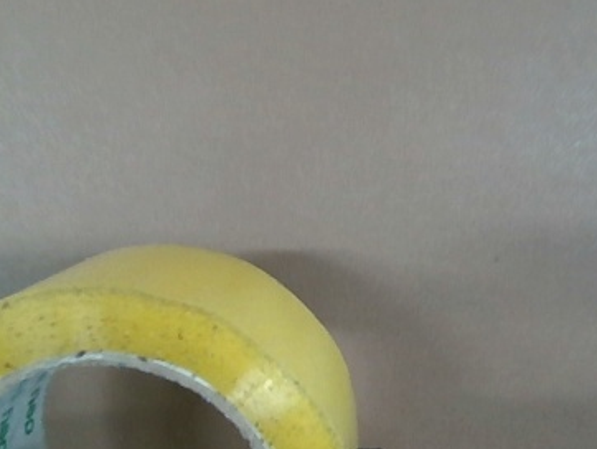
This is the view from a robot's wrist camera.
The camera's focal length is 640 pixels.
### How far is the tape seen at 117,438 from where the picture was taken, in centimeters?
Looks like 23.7 cm.

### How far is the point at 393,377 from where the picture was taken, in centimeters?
Looks like 22.9 cm.

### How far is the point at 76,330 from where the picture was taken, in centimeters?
Looks like 12.6 cm.

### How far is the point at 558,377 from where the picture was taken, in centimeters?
Looks like 22.3 cm.

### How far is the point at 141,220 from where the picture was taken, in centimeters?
Looks like 23.5 cm.

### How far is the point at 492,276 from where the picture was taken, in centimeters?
Looks like 22.5 cm.

